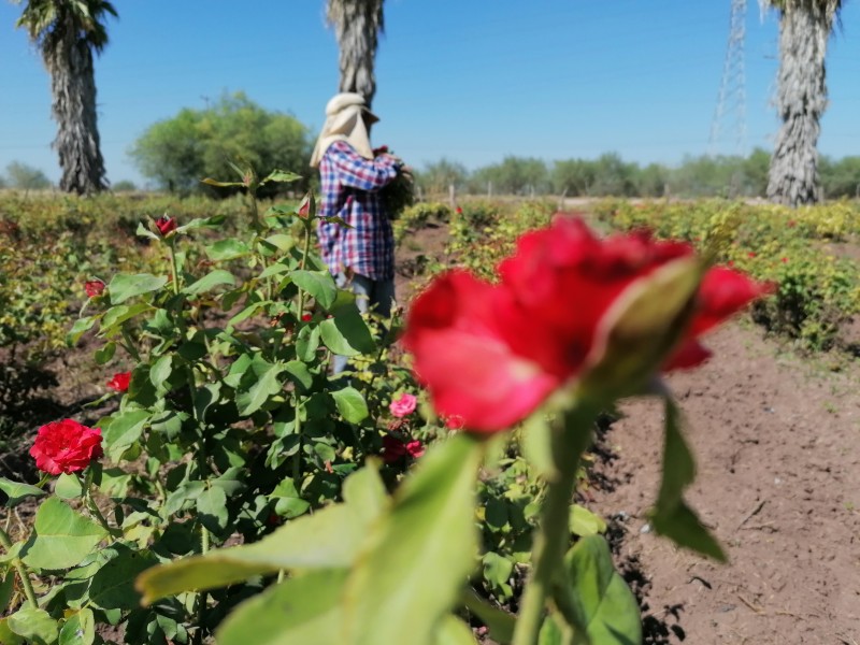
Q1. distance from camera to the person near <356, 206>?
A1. 4.63 metres.

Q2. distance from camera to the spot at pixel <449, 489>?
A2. 1.51 metres.

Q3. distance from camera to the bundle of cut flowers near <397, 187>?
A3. 4.80 metres.

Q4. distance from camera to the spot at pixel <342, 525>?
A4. 1.62 metres.

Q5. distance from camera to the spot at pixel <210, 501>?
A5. 2.56 metres.

